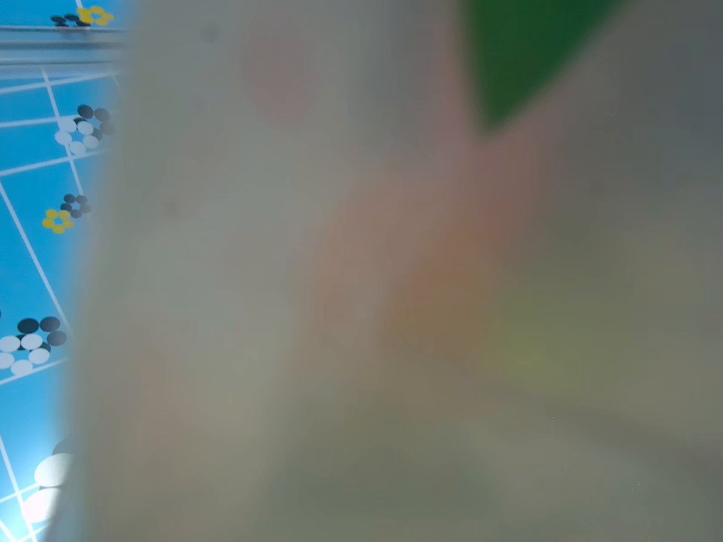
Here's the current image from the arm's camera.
camera-to-spot at pixel (82,65) distance (inches): 16.8
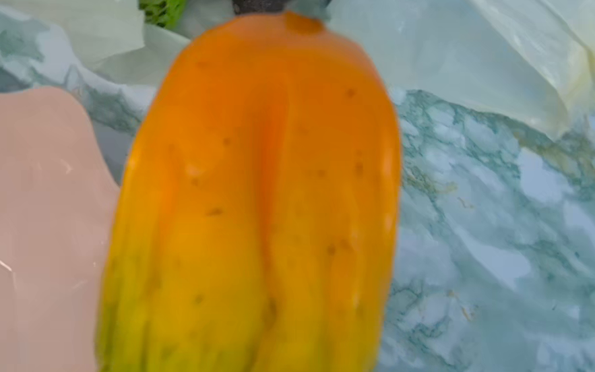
camera-to-spot at pixel (73,83) distance (inches): 11.9
